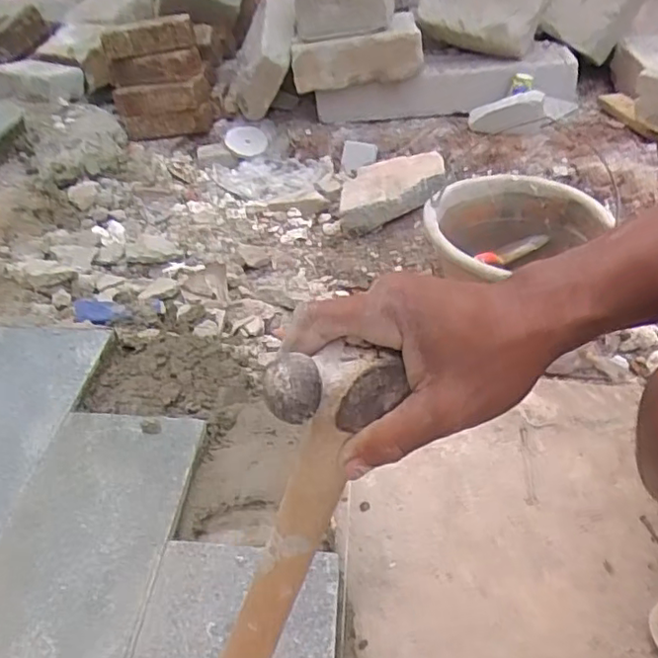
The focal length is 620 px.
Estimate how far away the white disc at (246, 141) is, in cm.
149.4
